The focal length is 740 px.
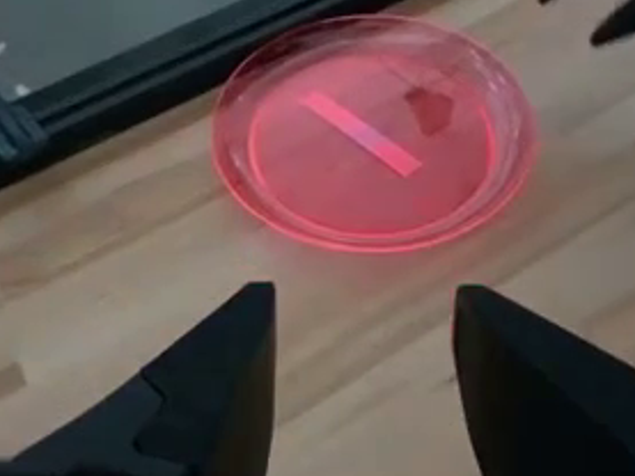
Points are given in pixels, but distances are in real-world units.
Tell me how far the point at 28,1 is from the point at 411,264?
176.9 cm

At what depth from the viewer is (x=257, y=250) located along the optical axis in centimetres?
33.7

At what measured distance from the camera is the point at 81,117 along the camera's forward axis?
0.364 m

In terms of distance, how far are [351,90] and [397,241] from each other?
100 mm

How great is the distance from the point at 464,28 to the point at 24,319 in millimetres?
279

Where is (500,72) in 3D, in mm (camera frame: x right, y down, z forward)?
(97, -88, 391)

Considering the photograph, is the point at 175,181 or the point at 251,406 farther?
the point at 175,181

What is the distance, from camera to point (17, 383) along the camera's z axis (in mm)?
304

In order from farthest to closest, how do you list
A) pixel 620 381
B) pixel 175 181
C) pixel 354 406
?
pixel 175 181
pixel 354 406
pixel 620 381

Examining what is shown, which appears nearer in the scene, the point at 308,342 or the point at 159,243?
the point at 308,342

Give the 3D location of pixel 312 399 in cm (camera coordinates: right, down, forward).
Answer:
(-0.2, 6.3, 29.5)

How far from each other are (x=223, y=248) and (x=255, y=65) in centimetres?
11.4

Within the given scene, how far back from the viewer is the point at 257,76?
394 mm

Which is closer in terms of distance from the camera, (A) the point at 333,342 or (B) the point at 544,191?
(A) the point at 333,342

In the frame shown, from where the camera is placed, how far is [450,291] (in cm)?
32.0

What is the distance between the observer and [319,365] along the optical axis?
0.996 feet

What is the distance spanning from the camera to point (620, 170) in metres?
0.354

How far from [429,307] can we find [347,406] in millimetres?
56

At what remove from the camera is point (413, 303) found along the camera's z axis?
31.8 cm

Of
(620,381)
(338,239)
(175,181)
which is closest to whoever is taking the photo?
(620,381)

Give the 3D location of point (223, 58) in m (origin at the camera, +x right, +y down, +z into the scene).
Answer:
(-0.050, -0.096, 0.389)

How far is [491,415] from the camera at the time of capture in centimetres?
9.0

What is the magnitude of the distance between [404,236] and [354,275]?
3.0 centimetres
